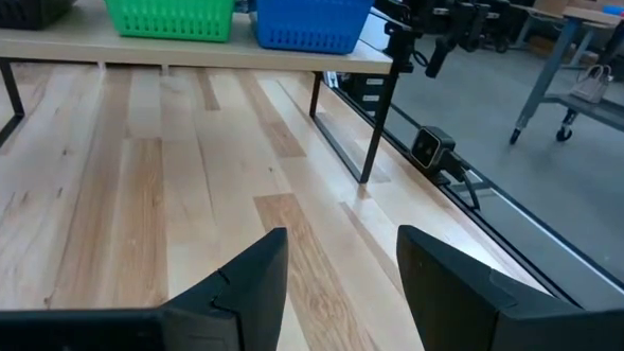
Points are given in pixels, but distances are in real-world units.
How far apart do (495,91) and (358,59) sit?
447.7 centimetres

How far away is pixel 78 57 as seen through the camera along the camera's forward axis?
260 mm

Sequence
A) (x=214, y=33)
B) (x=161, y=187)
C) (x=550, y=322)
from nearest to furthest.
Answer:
(x=550, y=322)
(x=214, y=33)
(x=161, y=187)

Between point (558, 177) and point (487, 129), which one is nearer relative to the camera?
point (558, 177)

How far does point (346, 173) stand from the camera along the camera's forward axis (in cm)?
44.4

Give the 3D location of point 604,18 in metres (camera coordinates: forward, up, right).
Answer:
(2.722, 1.238, 2.310)

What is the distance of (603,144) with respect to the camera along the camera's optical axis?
10.690 ft

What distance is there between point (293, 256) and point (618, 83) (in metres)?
4.542

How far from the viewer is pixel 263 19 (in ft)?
0.999

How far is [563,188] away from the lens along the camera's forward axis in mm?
2415

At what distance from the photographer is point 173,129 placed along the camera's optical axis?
47.2cm

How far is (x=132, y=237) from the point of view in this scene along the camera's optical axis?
30.2cm

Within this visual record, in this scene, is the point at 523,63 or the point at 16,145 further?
the point at 523,63

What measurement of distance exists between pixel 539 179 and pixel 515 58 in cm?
404.6

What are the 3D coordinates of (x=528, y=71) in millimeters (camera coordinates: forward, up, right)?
(5185, 1567, 3266)

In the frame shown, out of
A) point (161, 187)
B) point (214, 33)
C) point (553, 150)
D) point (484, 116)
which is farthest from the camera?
point (484, 116)

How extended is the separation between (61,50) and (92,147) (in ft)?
0.601

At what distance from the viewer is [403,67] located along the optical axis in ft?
2.955

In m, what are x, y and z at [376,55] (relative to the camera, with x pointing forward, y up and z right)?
(0.357, 0.124, 0.067)

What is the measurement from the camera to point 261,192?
0.385 m

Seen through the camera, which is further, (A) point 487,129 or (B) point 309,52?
(A) point 487,129

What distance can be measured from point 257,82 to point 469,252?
500mm

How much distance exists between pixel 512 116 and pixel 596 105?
79.7 cm
